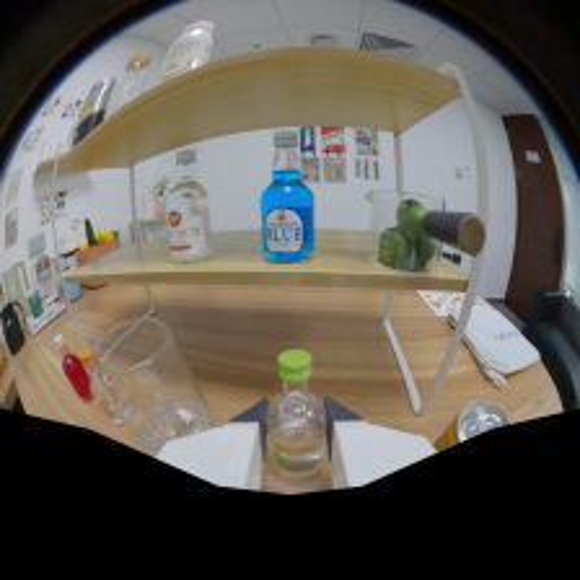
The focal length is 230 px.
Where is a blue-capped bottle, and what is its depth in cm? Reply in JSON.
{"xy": [286, 205], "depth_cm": 14.4}
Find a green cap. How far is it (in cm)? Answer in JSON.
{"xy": [293, 371], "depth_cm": 9.5}
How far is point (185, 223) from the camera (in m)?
0.160
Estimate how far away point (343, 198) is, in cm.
177.1
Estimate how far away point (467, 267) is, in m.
1.818
